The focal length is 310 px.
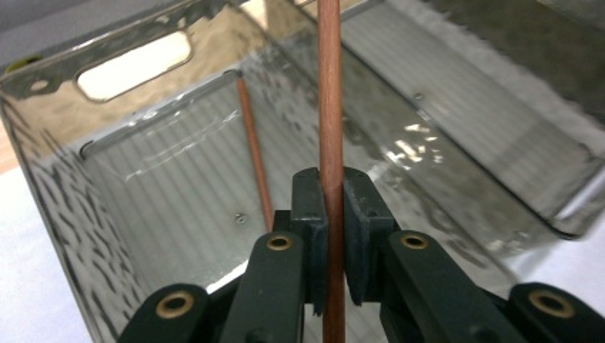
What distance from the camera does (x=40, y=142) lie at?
19.3 cm

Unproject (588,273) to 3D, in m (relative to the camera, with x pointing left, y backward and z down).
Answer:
(-0.194, -0.208, 0.069)

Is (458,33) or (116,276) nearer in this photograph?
(116,276)

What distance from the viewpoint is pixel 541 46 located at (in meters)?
0.240

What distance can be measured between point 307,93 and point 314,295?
0.146m

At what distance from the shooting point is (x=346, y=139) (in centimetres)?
18.9

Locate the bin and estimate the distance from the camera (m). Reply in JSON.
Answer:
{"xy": [134, 120], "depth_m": 0.258}

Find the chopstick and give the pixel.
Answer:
(328,107)

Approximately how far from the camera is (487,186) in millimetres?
161

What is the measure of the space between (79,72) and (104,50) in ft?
0.074

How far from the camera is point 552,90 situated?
0.250 m

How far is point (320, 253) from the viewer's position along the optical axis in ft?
0.257

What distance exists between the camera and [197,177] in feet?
0.771

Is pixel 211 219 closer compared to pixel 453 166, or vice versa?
pixel 453 166

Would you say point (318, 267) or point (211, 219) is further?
point (211, 219)

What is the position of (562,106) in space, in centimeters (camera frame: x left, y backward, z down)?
(-21.2, -25.0, -5.3)

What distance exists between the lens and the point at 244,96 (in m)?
0.267

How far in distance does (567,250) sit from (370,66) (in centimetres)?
18.9

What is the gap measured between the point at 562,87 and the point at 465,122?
0.074m
